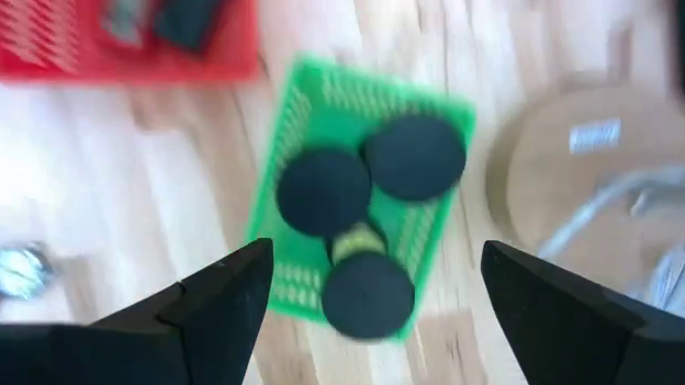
What's the camera's distance to the spot at pixel (347, 129)?
[1] 0.262 m
[2] 0.126 m
[3] 0.060 m
[4] 0.546 m
1
I want to know how far the spot at pixel (481, 68) is from the camera.
[1] 0.167 m
[2] 0.068 m
[3] 0.107 m
[4] 0.261 m
4
Of the spot at pixel (399, 301) and the spot at pixel (667, 183), which sits deeper in the scene?
[1] the spot at pixel (667, 183)
[2] the spot at pixel (399, 301)
1
